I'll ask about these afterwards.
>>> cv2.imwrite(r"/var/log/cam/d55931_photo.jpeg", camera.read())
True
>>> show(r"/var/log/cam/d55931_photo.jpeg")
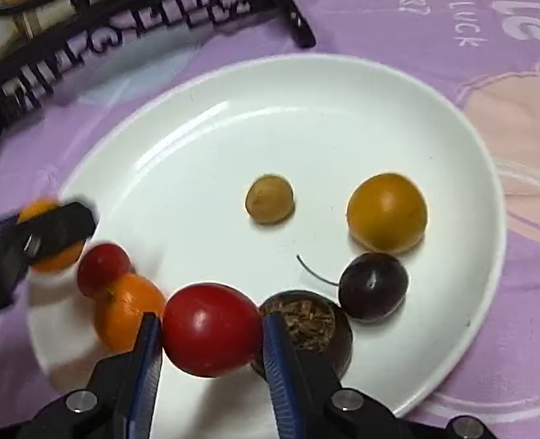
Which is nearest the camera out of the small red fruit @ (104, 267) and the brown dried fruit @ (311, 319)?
the brown dried fruit
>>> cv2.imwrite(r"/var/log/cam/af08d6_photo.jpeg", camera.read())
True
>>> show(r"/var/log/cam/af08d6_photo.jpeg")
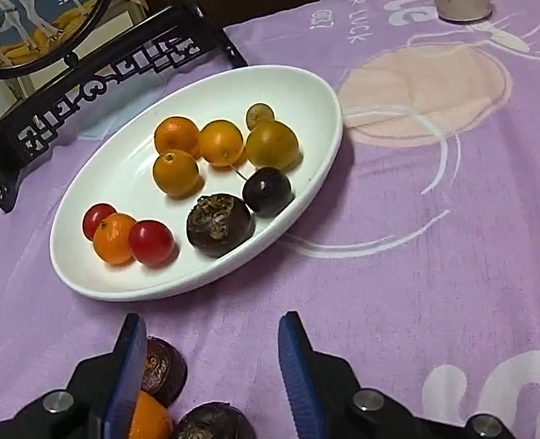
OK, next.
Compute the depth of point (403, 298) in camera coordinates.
20 cm
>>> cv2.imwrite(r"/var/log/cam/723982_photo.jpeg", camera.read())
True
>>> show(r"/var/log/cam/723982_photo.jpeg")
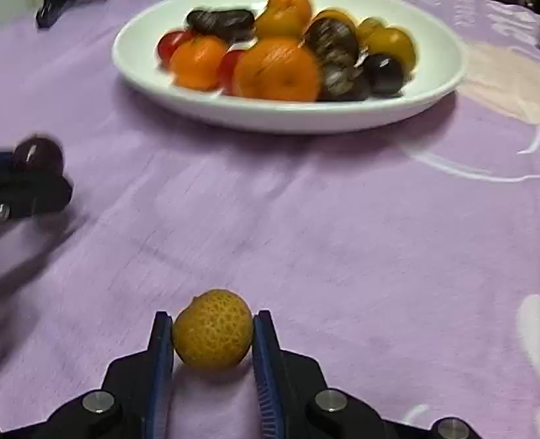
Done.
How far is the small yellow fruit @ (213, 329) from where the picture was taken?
11 cm
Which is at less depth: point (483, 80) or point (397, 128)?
point (397, 128)
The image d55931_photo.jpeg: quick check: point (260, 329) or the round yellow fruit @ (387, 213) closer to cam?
point (260, 329)
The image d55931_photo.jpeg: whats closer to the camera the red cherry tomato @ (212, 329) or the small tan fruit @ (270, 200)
the red cherry tomato
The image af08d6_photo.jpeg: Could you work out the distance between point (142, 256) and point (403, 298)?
17 cm
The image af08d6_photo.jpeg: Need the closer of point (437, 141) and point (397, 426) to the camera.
point (397, 426)
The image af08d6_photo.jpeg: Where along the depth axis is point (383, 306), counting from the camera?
20 cm
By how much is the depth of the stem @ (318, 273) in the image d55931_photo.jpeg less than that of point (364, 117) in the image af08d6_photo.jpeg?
12 cm
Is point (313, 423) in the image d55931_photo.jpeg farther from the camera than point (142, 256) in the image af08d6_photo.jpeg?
no
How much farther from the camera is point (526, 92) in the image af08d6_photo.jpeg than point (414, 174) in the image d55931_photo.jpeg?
4 cm
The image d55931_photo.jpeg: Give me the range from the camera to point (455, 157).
19 cm
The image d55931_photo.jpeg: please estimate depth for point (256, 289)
20 cm
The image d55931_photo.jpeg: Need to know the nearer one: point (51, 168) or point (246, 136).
point (246, 136)
